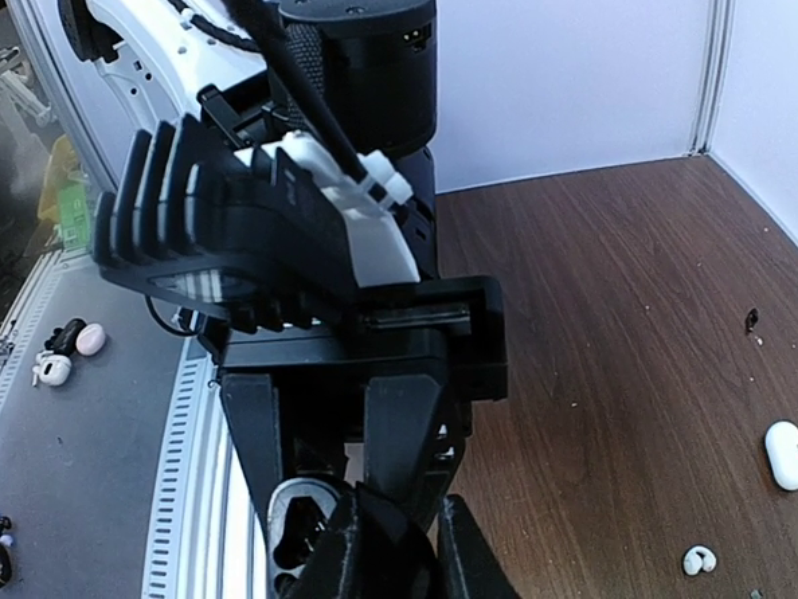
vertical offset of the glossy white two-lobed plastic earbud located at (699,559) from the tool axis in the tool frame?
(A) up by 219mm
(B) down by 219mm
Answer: B
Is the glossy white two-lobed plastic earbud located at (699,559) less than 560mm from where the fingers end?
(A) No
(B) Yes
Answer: B
